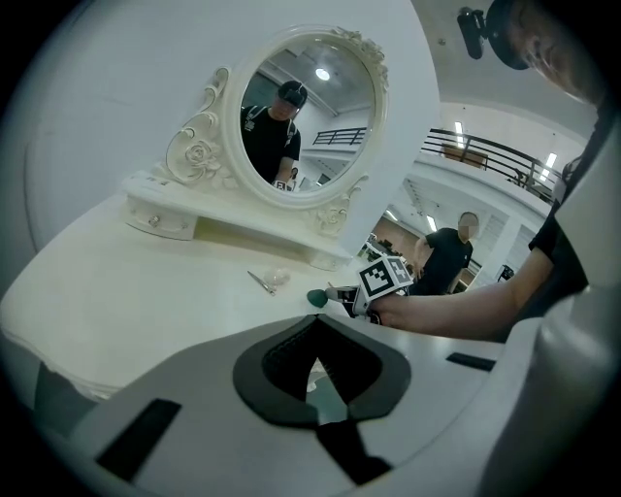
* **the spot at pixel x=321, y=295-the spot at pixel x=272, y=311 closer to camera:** The spot at pixel x=272, y=311
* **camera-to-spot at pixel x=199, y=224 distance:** 37 centimetres
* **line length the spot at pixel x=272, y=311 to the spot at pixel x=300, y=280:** 16 centimetres
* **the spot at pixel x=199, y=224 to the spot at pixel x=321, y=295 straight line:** 40 centimetres
